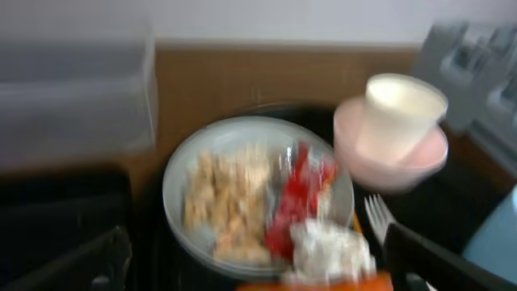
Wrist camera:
(1) If the gripper moves 70 millimetres in the direction it points, is it still short of the plate @ column 179, row 187, or not? Reply YES or NO.
Solution: YES
(2) Should you shift left or right to be lined up with the plate @ column 179, row 187?
Solution: Left
